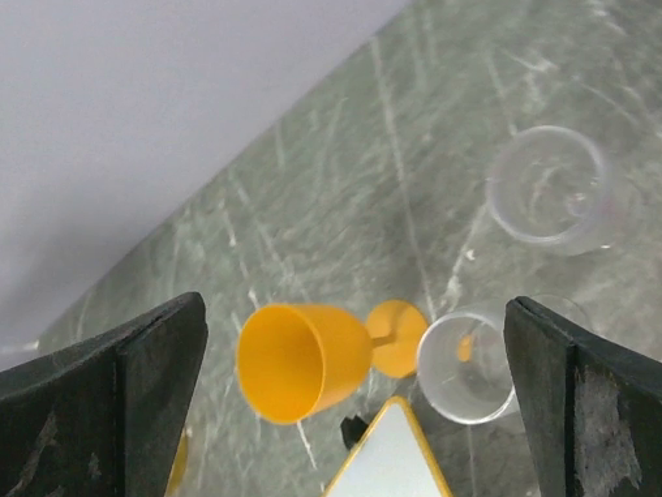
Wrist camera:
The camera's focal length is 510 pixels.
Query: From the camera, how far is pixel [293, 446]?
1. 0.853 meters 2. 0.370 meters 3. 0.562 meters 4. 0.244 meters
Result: 3
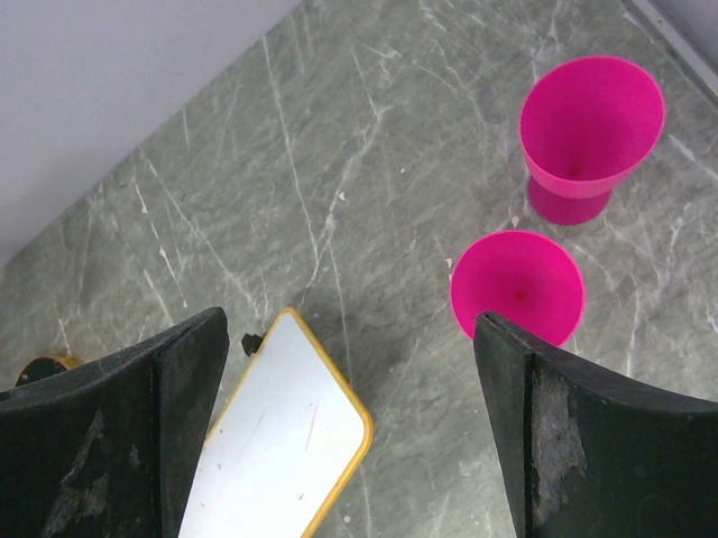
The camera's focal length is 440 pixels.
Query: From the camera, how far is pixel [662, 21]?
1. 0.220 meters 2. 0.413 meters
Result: 2
